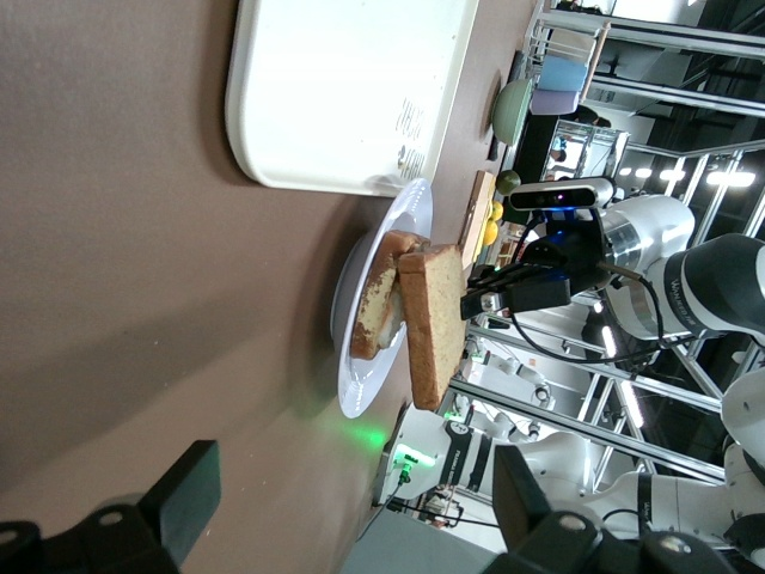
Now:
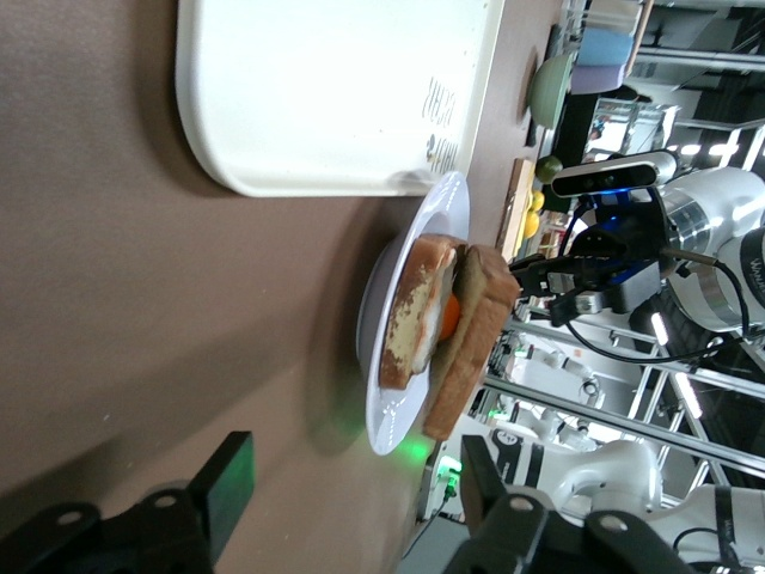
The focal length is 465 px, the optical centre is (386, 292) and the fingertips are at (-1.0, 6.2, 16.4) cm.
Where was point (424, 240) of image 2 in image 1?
[393, 234]
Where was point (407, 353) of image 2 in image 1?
[375, 326]
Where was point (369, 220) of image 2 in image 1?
[348, 215]
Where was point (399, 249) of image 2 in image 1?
[372, 239]
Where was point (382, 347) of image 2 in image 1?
[354, 320]
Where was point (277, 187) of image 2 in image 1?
[284, 180]
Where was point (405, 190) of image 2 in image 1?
[379, 191]
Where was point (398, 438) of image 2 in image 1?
[364, 405]
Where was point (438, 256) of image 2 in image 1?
[404, 247]
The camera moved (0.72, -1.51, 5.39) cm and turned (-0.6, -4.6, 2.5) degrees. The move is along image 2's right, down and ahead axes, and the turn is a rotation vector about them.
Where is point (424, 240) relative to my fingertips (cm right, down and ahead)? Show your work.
Match in image 1: (393, 234)
Lens distortion: small
With the camera's turn undone = (393, 234) rotated by (0.6, 4.6, -2.5) degrees = (428, 228)
Disparity in y = 228 - 240 = -12 px
Pixels from centre = 228 - 292 = -64 px
Depth = (focal length × move down - pixels from centre × move ahead) / disparity = (465 × (-1.51) - (-64) × 5.39) / (-12) = (-702.15 - (-344.96)) / (-12) = -357.19 / (-12) = 29.8 cm
Right of the camera = (x - centre x) × depth / focal length = (424 - 386) × 29.8 / 465 = 2.4 cm
Down from the camera = (y - centre y) × depth / focal length = (240 - 292) × 29.8 / 465 = -3.3 cm
From the fingertips = (right, down, depth) - fingertips = (2.4, -3.3, 29.8) - (-1.0, 6.2, 16.4) = (3.4, -9.5, 13.4) cm
Would the fingertips close on that exact spot? no
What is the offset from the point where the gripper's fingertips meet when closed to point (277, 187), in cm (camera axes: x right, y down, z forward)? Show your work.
Match in image 1: (284, 180)
Lens distortion: small
With the camera's turn undone = (284, 180) rotated by (0.6, 4.6, -2.5) degrees = (318, 180)
Disparity in x = 318 - 277 = 41 px
Pixels from centre = 318 - 386 = -68 px
Depth = (focal length × move right - pixels from centre × move ahead) / disparity = (465 × 0.72 - (-68) × 5.39) / 41 = (334.8 - (-366.52)) / 41 = 701.32 / 41 = 17.1 cm
Right of the camera = (x - centre x) × depth / focal length = (277 - 386) × 17.1 / 465 = -4.0 cm
Down from the camera = (y - centre y) × depth / focal length = (187 - 292) × 17.1 / 465 = -3.9 cm
From the fingertips = (right, down, depth) - fingertips = (-4.0, -3.9, 17.1) - (-1.0, 6.2, 16.4) = (-3.0, -10.1, 0.7) cm
Would the fingertips close on that exact spot? no
